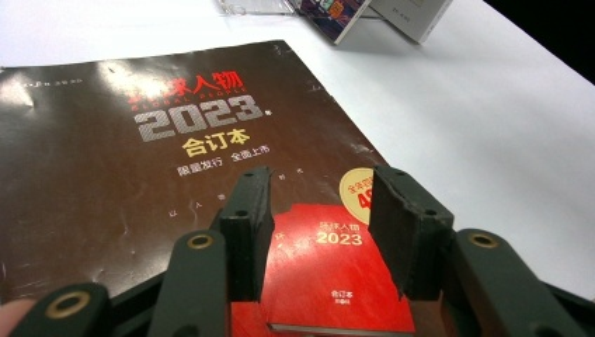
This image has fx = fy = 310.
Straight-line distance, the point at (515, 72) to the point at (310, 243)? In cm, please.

37.7 cm

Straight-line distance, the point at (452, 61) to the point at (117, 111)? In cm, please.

34.6 cm

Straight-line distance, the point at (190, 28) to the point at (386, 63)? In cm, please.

18.8 cm

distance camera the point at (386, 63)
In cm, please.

30.6 cm

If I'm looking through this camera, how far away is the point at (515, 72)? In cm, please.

37.7 cm

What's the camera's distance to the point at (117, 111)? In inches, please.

7.1 in

